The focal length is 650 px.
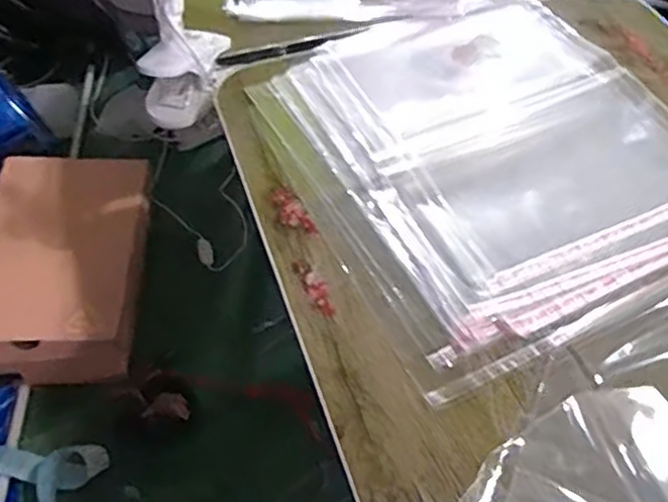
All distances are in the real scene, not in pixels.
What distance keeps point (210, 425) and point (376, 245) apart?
50.9 centimetres

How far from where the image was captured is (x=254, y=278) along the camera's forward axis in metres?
1.17

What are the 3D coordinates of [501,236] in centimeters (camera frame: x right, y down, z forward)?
(16.3, -1.4, 62.3)

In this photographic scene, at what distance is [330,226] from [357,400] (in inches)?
7.49

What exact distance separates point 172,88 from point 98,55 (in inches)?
34.34

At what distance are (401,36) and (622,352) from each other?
49.9 centimetres

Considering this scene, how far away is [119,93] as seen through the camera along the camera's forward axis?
58.46 inches

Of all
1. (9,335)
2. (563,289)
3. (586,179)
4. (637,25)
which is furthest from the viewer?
(9,335)

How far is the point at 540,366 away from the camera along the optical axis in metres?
0.54

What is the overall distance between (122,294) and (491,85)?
2.034ft

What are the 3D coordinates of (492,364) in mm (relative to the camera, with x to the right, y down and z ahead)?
(135, 96, 544)

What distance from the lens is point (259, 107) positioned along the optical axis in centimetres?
76.3

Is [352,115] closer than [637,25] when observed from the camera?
Yes

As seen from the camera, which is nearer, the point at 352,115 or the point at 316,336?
the point at 316,336

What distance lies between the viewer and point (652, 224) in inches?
24.64

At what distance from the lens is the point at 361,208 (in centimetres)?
65.8

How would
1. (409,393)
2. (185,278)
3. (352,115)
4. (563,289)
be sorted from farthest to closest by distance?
(185,278), (352,115), (563,289), (409,393)

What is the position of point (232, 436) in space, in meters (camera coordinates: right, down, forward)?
(-0.153, 0.282, 0.991)

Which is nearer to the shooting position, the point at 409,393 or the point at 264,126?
the point at 409,393

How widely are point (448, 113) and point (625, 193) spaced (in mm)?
209

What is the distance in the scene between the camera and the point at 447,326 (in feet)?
1.86

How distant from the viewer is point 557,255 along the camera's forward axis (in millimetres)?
608

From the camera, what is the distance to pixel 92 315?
97.8cm
